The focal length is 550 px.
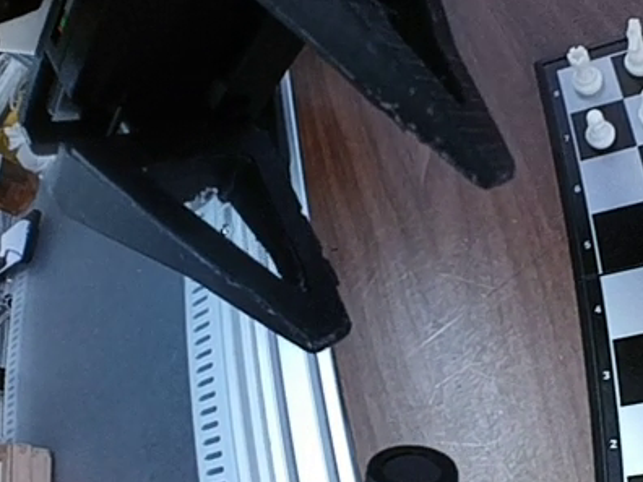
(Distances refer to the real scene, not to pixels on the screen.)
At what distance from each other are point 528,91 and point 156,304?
1.115 feet

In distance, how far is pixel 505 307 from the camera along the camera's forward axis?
27.7 cm

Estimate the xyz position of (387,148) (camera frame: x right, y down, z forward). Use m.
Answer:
(0.044, -0.063, 0.370)

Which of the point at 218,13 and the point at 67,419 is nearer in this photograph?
the point at 218,13

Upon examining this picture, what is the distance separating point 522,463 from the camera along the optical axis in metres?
0.242

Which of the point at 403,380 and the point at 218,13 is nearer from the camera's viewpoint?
the point at 218,13

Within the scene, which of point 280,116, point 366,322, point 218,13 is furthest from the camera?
point 280,116

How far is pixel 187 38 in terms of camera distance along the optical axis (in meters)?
0.129

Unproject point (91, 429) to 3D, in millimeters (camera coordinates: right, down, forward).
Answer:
(-218, 172, 465)

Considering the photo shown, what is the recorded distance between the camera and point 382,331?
12.56 inches

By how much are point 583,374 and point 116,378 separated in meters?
0.388

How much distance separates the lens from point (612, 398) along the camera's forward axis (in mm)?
213

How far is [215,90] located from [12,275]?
713 millimetres

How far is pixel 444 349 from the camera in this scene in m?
0.291

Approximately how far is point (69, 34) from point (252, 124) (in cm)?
6.6

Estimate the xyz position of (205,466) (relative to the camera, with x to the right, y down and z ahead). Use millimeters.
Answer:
(-85, 157, 362)

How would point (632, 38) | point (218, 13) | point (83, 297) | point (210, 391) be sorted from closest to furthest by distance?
point (218, 13)
point (632, 38)
point (210, 391)
point (83, 297)

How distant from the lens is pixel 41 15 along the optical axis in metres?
0.120

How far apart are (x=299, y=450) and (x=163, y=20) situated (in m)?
0.273

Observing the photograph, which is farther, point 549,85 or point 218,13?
point 549,85

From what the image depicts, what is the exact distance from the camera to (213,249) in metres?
0.119

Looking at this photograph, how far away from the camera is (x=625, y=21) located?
0.952 feet

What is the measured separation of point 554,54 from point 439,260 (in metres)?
0.152
